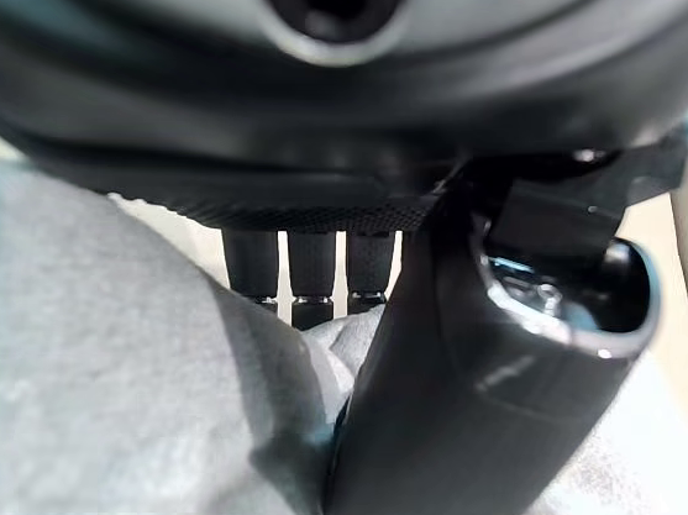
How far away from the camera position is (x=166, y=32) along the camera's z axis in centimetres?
5.2

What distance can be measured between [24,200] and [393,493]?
0.090 metres

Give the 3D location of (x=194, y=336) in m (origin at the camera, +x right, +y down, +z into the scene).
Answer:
(-0.030, 0.016, 0.074)

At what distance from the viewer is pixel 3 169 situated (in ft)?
0.216

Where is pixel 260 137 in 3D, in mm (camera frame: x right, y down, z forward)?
(-14, -20, 63)

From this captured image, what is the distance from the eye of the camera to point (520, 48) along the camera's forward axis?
0.052m

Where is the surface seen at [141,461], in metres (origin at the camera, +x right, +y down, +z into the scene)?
(-0.035, 0.035, 0.064)

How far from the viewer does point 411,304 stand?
0.074m

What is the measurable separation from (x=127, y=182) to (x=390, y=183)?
1.95 inches

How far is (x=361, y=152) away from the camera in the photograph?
0.064 m

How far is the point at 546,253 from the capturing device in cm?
6.3

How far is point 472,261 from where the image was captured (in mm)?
61

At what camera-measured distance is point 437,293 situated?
6.7 centimetres

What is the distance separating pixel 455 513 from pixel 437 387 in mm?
32

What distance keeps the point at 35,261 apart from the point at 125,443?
0.111ft

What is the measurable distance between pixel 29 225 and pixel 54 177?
1.1cm

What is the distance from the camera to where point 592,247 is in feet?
0.202

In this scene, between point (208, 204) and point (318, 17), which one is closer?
point (318, 17)
